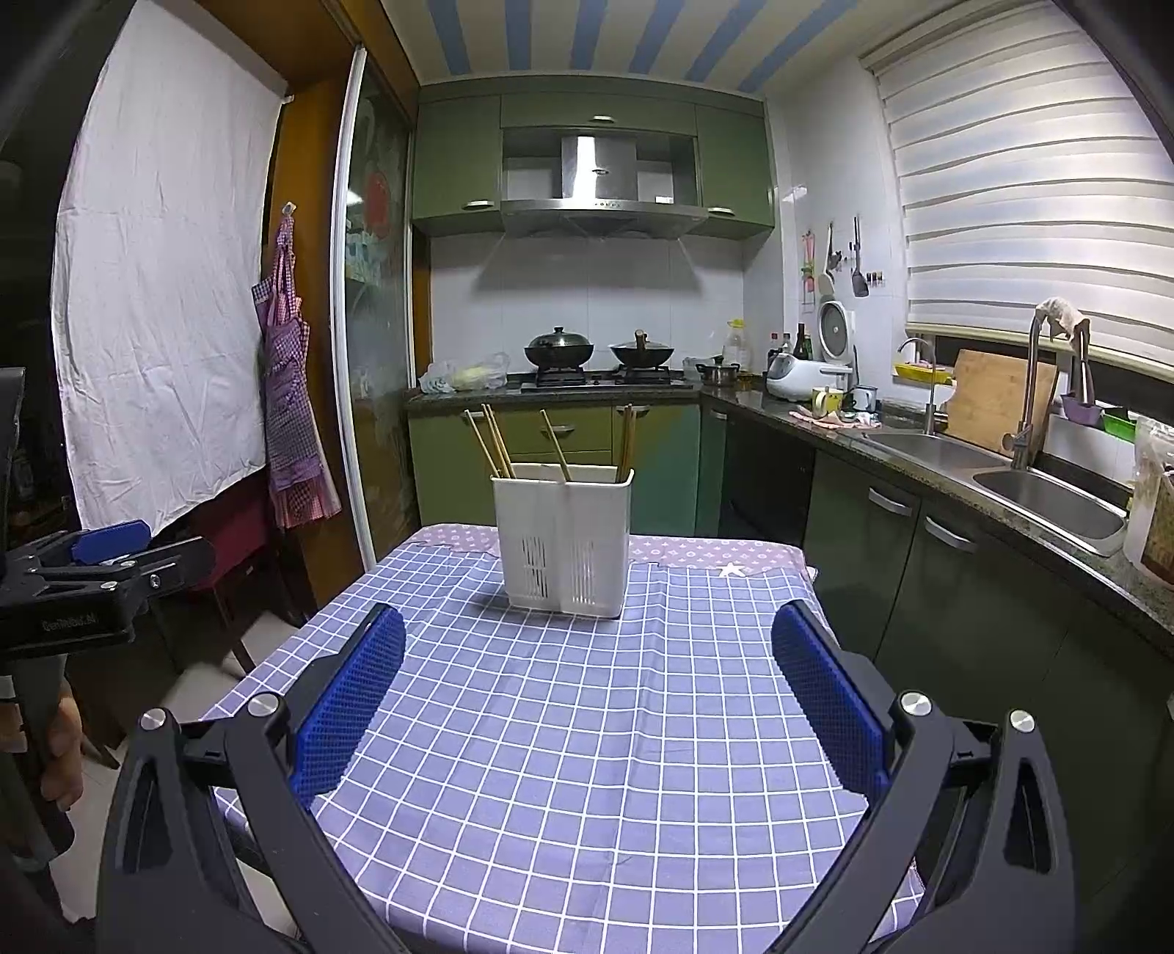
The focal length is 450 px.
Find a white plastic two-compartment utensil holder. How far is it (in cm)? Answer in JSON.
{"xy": [564, 534], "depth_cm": 46.3}
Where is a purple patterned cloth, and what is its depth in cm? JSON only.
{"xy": [552, 783], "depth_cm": 27.8}
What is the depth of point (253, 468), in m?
1.14
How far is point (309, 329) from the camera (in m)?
1.18
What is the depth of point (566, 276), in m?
2.19
